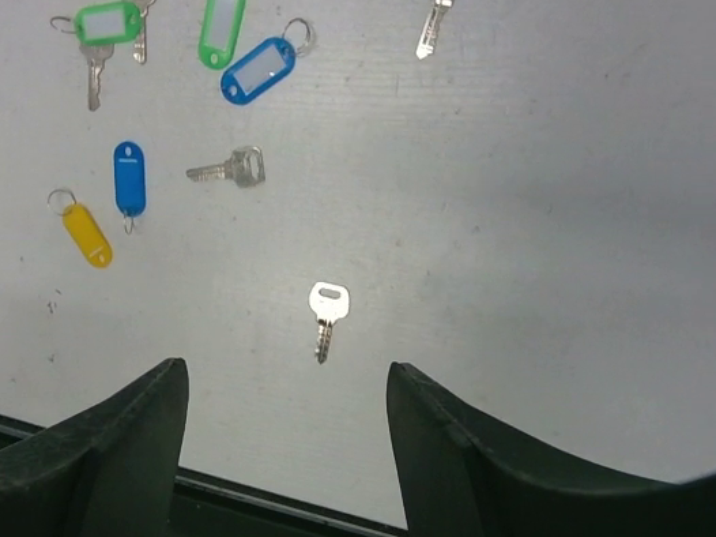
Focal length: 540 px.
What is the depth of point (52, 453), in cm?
8.0
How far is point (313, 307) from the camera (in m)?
0.341
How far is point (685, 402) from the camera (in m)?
0.288
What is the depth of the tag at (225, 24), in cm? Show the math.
Actual span ≈ 2.2 cm
Opposite edges: (204, 20), (239, 27)
Apparent span = √((239 - 204)² + (27 - 20)²) = 36 px
Distance = focal length · actual span / apparent span = 540 · 2.2 / 36 = 33.0 cm
